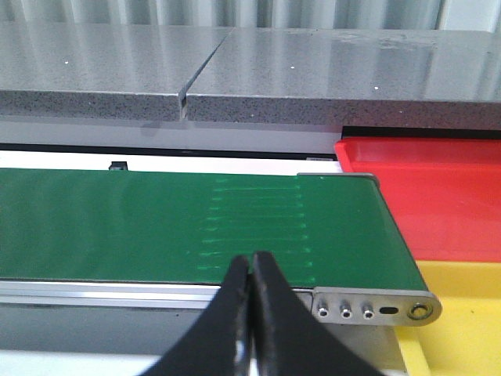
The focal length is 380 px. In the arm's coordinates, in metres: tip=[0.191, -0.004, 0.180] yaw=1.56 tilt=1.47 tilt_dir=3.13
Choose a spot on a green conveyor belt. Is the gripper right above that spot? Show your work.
Green conveyor belt: at (73, 225)
Going straight down, the gripper lands: below the image
Error right in the image ≈ -0.140 m
Error up in the image ≈ 0.168 m
Image right, in the arm's axes = (cos(yaw), sin(yaw)) = (cos(1.56), sin(1.56)) = (0.011, 1.000)
Image up, in the arm's axes = (-sin(yaw), cos(yaw)) = (-1.000, 0.011)
Move = error right · image right + error up · image up = -0.140 · (0.011, 1.000) + 0.168 · (-1.000, 0.011) = (-0.170, -0.138) m
New position = tip + move = (0.191, -0.004) + (-0.170, -0.138) = (0.021, -0.142) m
Distance to move = √((-0.170)² + (-0.138)²) = 0.219 m
Lined up (within 0.02 m)? 0.219 ≥ 0.02, so no
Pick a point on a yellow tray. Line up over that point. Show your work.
Yellow tray: at (458, 345)
Going straight down, the gripper lands: below the image
Error right in the image ≈ 0.157 m
Error up in the image ≈ 0.115 m
Image right, in the arm's axes = (cos(yaw), sin(yaw)) = (cos(1.56), sin(1.56)) = (0.011, 1.000)
Image up, in the arm's axes = (-sin(yaw), cos(yaw)) = (-1.000, 0.011)
Move = error right · image right + error up · image up = 0.157 · (0.011, 1.000) + 0.115 · (-1.000, 0.011) = (-0.113, 0.158) m
New position = tip + move = (0.191, -0.004) + (-0.113, 0.158) = (0.078, 0.154) m
Distance to move = √((-0.113)² + 0.158²) = 0.194 m
Lined up before the move (within 0.02 m)? 0.194 ≥ 0.02, so no
